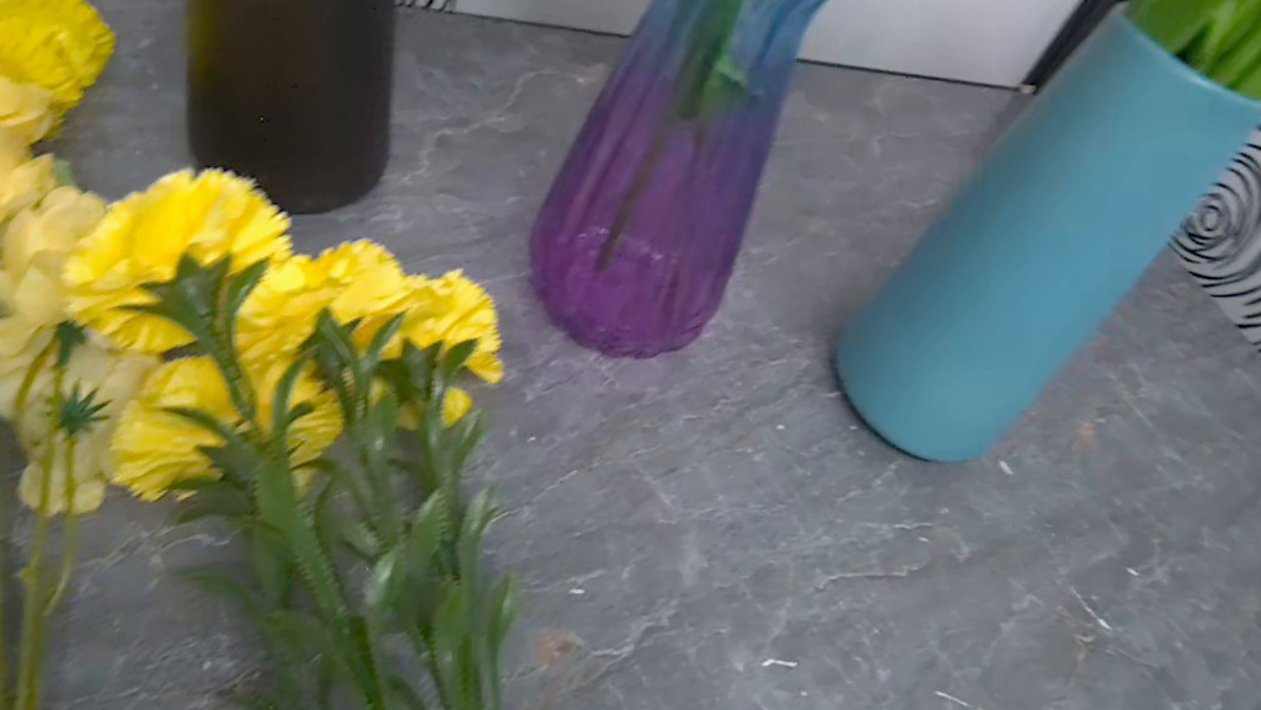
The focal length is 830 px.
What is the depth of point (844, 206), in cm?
59.3
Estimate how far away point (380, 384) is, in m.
0.36
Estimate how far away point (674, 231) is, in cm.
38.3
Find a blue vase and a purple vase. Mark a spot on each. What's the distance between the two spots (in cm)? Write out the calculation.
Blue vase: pixel (1075, 203), depth ≈ 35.0 cm
Purple vase: pixel (657, 182), depth ≈ 36.8 cm
Gap across the image ≈ 17.7 cm
Depth gap = 36.8 - 35.0 = 1.8 cm
Straight-line distance = √(gap across the image² + depth gap²) = √(17.7² + 1.8²) = 17.8 cm
